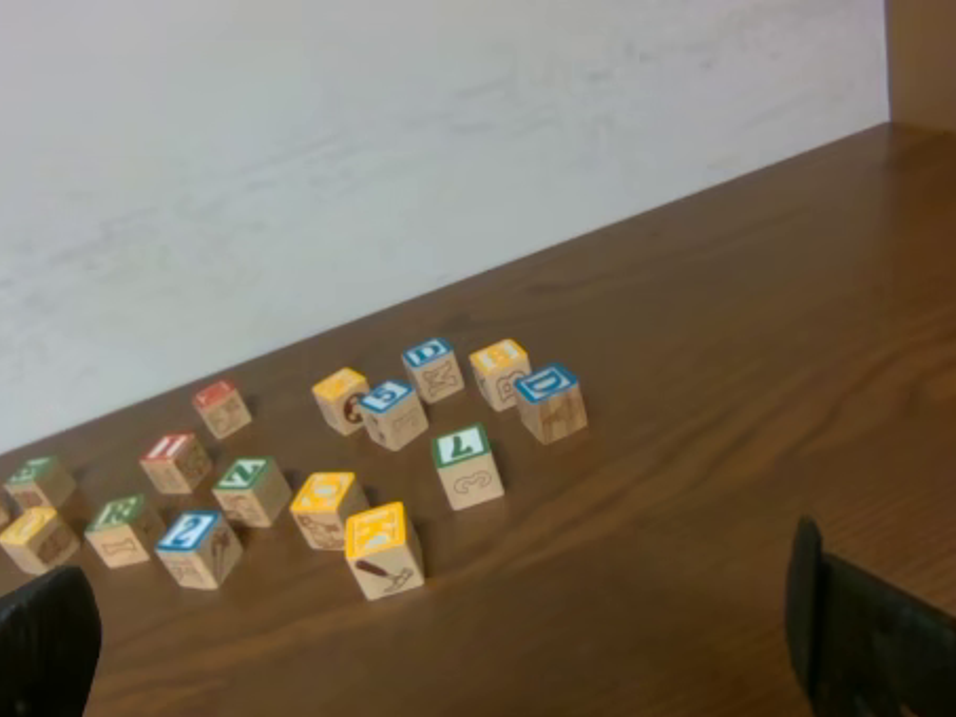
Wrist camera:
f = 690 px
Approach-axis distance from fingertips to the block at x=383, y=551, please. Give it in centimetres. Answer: The block at x=383, y=551 is 18.5 cm ahead.
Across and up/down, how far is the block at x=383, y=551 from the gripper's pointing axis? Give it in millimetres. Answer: Go 23 mm to the left and 136 mm down.
